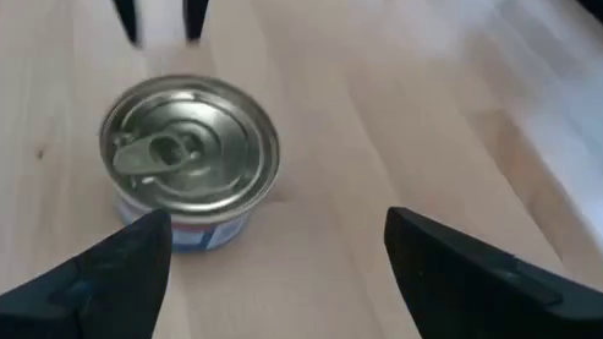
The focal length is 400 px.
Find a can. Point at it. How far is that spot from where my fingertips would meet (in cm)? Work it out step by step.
Where the fingertips would meet: pixel (285, 227), depth ≈ 10.9 cm
Can: pixel (188, 134), depth ≈ 18.6 cm
Forward = object depth - fingertip depth = 18.6 - 10.9 = 7.7 cm
Right of the fingertips ≈ -3.8 cm
Down from the fingertips ≈ -3.0 cm
Straight-line distance = √(forward² + right² + down²) = √(7.7² + (-3.8)² + (-3.0)²) = 9.1 cm
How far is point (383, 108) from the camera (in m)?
0.29
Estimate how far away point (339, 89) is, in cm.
29.5
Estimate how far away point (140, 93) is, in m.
0.19
